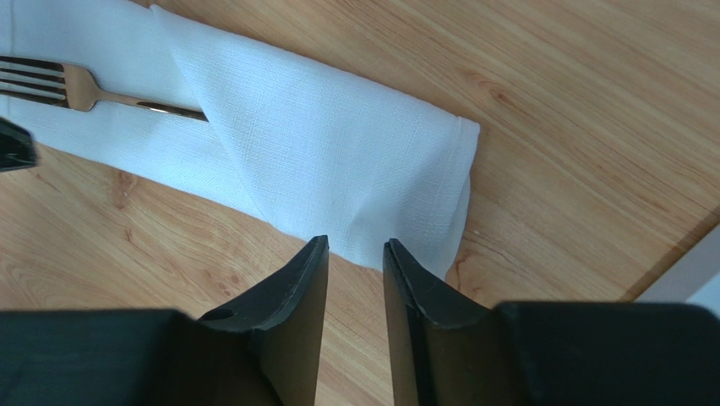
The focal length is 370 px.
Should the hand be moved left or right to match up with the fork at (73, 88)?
left
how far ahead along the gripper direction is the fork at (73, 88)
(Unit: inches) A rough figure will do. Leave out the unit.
4
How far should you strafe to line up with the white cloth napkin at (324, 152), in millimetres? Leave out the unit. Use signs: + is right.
-14
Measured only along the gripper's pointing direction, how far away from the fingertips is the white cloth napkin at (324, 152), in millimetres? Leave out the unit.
41
